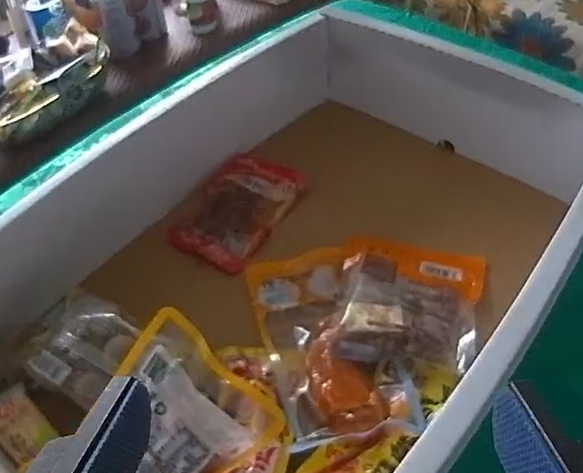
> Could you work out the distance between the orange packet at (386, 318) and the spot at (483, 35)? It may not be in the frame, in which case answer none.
Roughly 76.7 centimetres.
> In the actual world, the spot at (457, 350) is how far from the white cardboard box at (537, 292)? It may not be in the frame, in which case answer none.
Roughly 7.6 centimetres.
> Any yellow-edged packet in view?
Yes.
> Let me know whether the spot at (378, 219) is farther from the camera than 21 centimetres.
Yes.
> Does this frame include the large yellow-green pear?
No.
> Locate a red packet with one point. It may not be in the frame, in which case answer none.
(238, 213)
